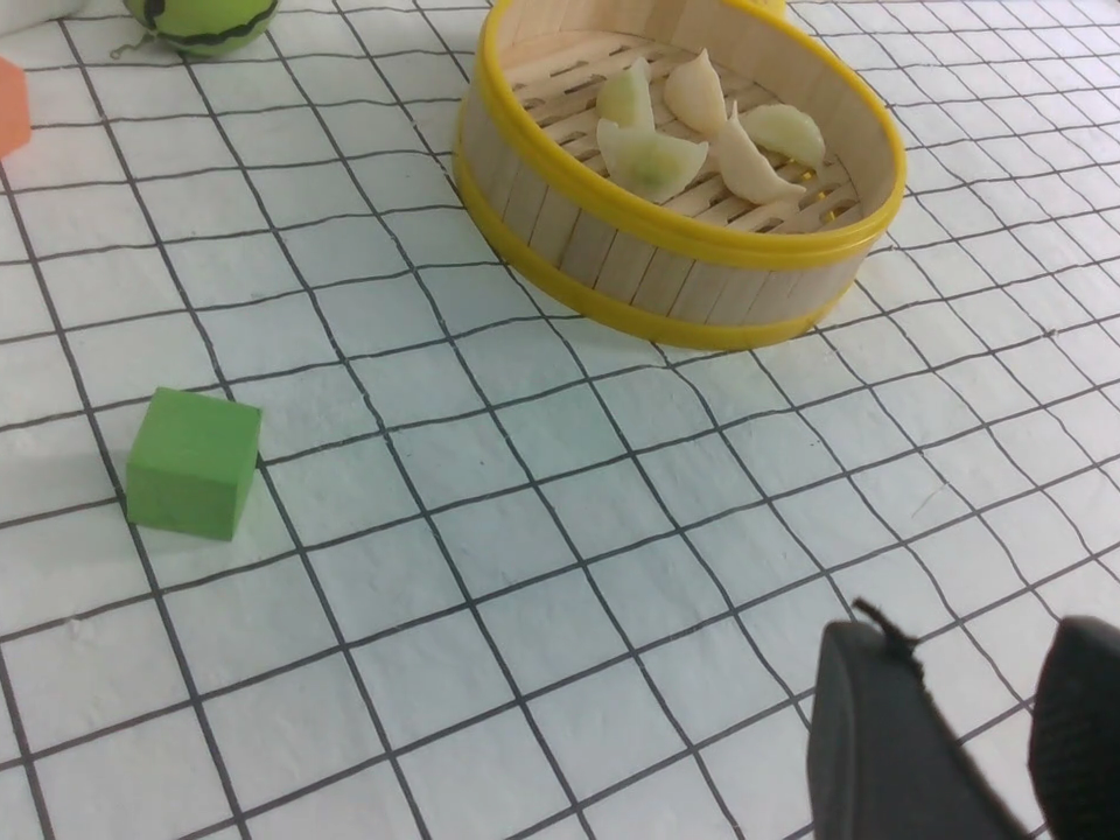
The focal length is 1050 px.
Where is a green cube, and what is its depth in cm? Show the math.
Pixel: (193, 459)
Edges: (177, 531), (205, 395)
Size in the image = √((205 − 177)² + (531 − 395)²) = 139 px
Real size ≈ 4.7 cm
Depth = focal length × real size ÷ size in the image = 1050 × 4.7 ÷ 139 = 35.5 cm
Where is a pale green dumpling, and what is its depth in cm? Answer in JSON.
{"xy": [623, 103], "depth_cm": 53.3}
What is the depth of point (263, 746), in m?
0.329
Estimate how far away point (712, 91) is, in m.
0.543
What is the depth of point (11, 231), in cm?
42.6
